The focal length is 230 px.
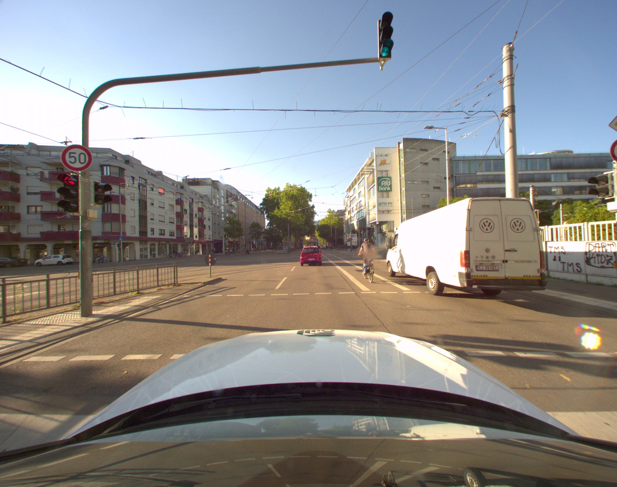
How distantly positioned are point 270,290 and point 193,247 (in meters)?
59.4

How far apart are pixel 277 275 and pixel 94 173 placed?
301 inches

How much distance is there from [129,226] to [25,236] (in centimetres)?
1217

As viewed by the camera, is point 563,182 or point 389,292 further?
point 563,182

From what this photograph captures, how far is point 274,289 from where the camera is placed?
7.63 meters

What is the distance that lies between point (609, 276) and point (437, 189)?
5242 cm

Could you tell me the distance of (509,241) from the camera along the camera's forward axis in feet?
17.2

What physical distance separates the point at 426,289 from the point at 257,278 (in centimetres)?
706

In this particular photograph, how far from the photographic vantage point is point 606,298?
576 cm

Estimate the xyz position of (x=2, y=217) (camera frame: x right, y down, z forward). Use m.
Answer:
(-42.05, -3.34, 31.34)

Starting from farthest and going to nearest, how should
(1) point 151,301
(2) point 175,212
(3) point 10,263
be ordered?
1. (2) point 175,212
2. (3) point 10,263
3. (1) point 151,301

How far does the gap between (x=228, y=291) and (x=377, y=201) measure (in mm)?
54541

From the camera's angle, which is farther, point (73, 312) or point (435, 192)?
point (435, 192)

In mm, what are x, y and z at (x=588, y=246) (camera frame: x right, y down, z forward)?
(8874, 150, 7432)

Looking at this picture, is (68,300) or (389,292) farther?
(68,300)

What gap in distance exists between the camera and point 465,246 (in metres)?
5.36

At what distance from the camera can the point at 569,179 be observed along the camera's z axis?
5474cm

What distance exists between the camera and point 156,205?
4518cm

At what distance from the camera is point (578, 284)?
7145 mm

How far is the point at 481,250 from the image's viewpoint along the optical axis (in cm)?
525

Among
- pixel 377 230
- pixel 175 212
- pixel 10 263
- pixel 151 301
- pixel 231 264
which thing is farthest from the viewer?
pixel 377 230

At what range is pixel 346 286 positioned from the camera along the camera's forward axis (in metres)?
7.96

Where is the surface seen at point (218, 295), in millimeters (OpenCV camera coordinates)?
(-2878, 1611, 7038)
